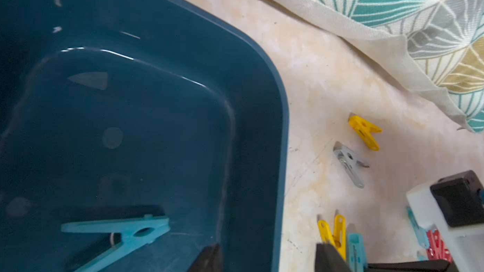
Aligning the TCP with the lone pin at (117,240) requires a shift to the left.
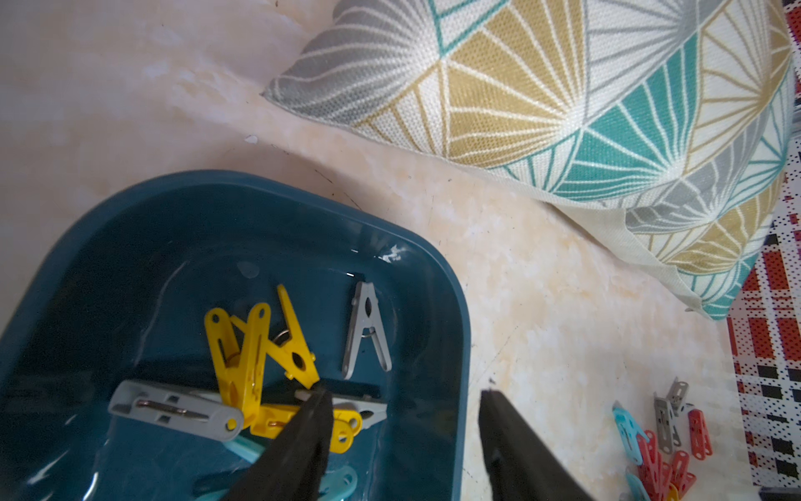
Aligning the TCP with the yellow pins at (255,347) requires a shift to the left.
